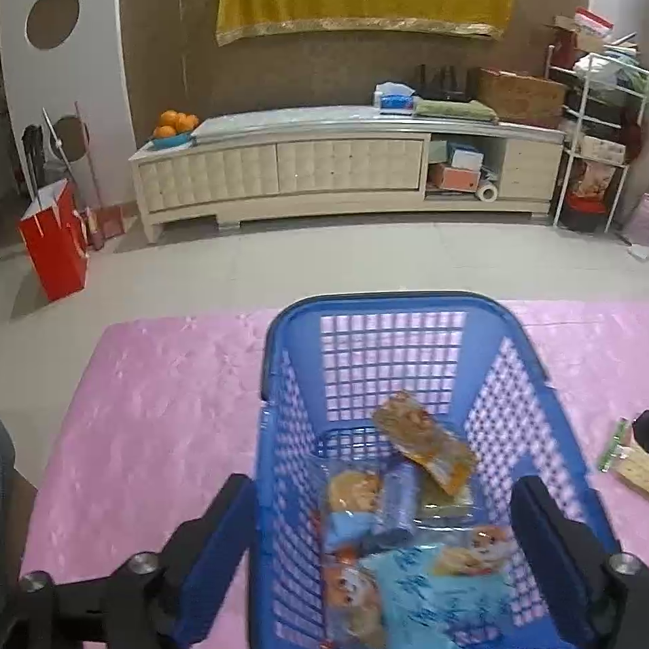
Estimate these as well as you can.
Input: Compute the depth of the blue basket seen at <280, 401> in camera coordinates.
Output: around 0.244 meters
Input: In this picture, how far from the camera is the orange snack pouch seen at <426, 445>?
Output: around 0.320 meters
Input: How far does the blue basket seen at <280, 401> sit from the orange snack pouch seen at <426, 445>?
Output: around 0.129 meters
